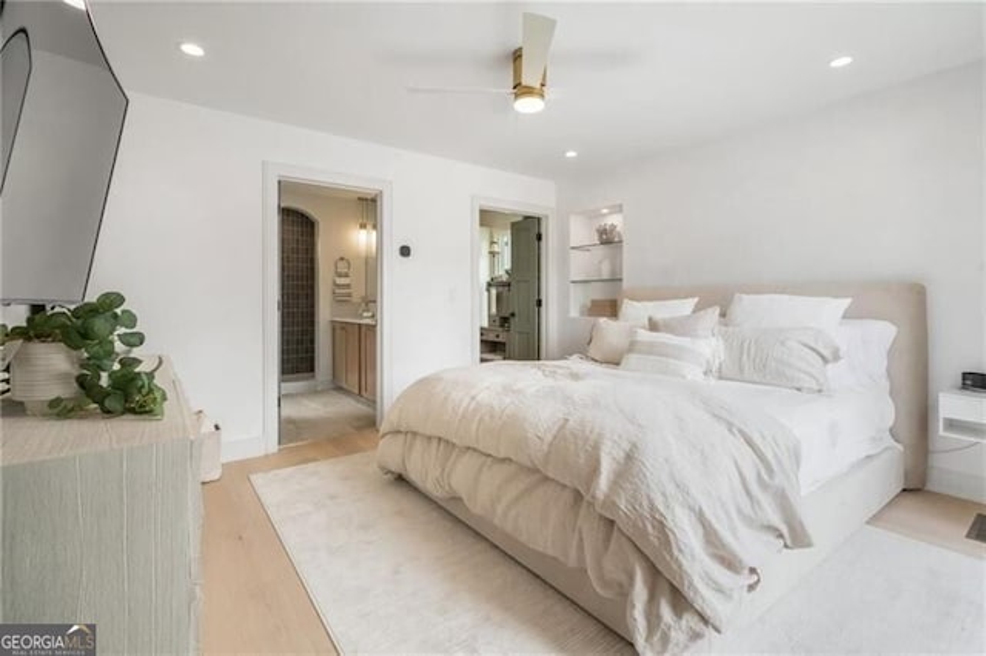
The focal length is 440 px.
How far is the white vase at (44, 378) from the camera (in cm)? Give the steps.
Opposite edges: (42, 342), (42, 414)
Actual span ≈ 15.3 cm
Apparent span = 414 - 342 = 72 px
Depth = focal length * actual span / apparent span = 440 * 15.3 / 72 = 93.5 cm
